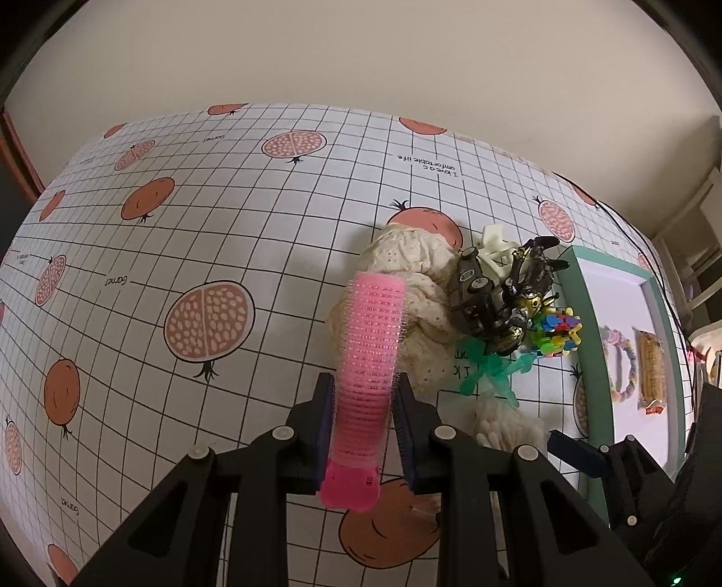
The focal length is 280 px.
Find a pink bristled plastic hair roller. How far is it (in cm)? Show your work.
Pixel: (374, 310)
Edges: (334, 387), (390, 395)
Size in the image = √((390 - 334)² + (395 - 387)²) = 57 px
Actual size ≈ 2.2 cm
Distance from the camera = focal length × actual size / size in the image = 280 × 2.2 / 57 = 10.8 cm
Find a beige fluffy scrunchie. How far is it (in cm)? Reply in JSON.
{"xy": [417, 255], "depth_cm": 17.0}
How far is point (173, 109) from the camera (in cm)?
30.3
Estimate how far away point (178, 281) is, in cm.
18.0
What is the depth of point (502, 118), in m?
0.323
